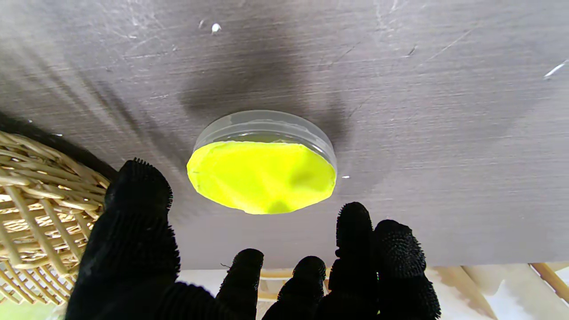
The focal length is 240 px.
Question: How far away does the surface at (449, 270) sit from the point where this was shot in inches?
Answer: Its depth is about 19.6 inches.

Question: How far away does the surface at (295, 241) sit from the point where this was shot in inches?
Answer: Its depth is about 11.7 inches.

Question: How far away does the surface at (405, 54) sit from the point where this was shot in inches?
Answer: Its depth is about 3.8 inches.

Question: How far away does the surface at (24, 133) sit from the point where this was shot in inches?
Answer: Its depth is about 5.4 inches.

Question: How far away does the surface at (175, 86) sit from the point where this was shot in inches?
Answer: Its depth is about 4.3 inches.

Question: How far away does the surface at (369, 136) sit from the point where this was shot in inches?
Answer: Its depth is about 5.4 inches.

Question: How much distance separates the camera from the surface at (98, 15) in inches?
Answer: Depth: 3.3 inches.

